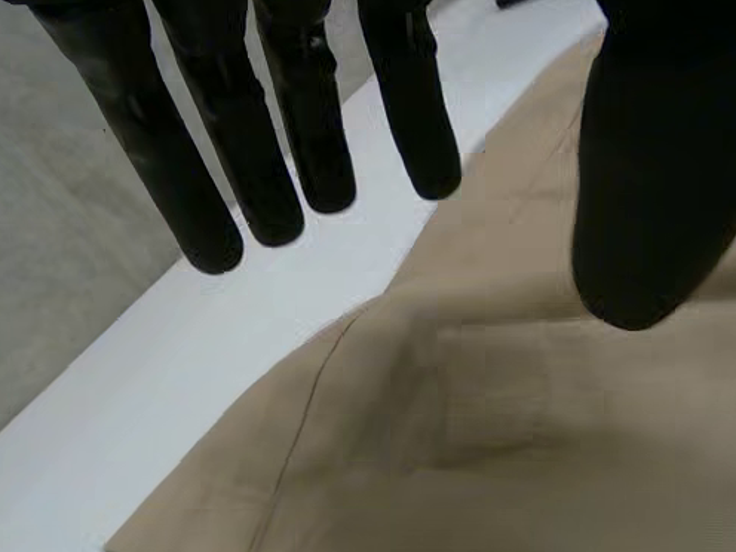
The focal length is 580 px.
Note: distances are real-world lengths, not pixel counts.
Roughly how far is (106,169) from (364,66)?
0.38 metres

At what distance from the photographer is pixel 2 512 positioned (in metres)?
0.39

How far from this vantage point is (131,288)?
61.6 cm

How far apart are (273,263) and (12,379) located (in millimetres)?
291

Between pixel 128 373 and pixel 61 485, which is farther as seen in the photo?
pixel 128 373

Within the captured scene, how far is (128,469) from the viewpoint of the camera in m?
0.33

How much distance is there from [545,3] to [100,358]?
55.5 cm

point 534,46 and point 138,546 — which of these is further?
point 534,46

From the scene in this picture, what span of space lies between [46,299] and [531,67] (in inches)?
19.25

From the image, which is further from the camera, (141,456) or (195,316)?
(195,316)

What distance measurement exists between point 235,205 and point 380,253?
0.36 m

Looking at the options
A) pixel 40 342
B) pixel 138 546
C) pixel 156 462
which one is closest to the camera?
pixel 138 546

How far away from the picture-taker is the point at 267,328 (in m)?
0.37

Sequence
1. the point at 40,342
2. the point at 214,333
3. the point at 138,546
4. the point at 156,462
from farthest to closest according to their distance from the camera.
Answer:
the point at 40,342 → the point at 214,333 → the point at 156,462 → the point at 138,546

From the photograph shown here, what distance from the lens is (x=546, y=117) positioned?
0.37m

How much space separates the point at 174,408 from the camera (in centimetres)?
36.2

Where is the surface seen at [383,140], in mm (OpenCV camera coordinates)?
(15, -127, 550)

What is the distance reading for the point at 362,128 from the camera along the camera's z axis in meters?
0.63

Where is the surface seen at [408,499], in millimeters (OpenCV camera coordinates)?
(15, 80, 204)

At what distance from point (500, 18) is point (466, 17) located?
0.12 m

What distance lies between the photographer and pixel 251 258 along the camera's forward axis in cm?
50.1

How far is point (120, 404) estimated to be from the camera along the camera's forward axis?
0.42 meters

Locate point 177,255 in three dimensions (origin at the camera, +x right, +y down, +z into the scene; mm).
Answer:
(-208, -22, 648)
